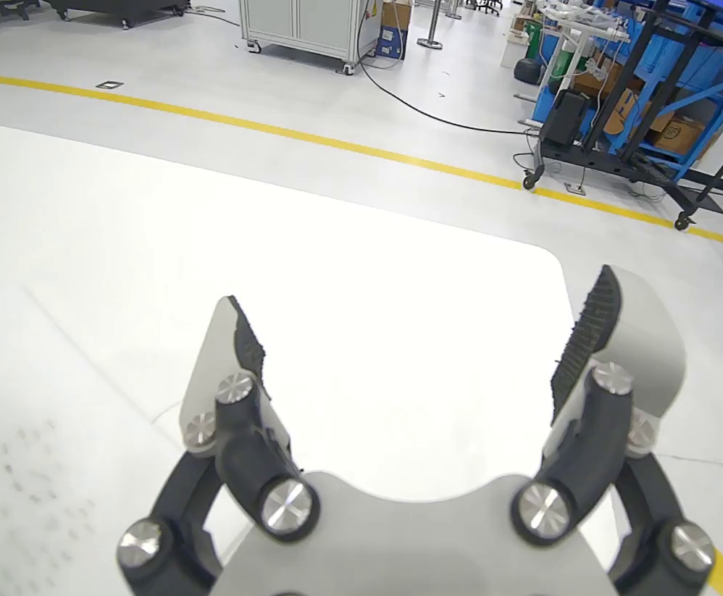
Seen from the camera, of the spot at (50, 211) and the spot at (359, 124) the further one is the spot at (359, 124).
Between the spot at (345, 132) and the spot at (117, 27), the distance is 8.8 feet.
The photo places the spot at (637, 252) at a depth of 4.8 feet.
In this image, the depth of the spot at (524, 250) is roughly 1.3 feet.
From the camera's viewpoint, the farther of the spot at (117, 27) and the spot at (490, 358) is the spot at (117, 27).
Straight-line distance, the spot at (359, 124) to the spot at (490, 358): 6.9 feet.
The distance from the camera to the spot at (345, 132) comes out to 6.5 feet.
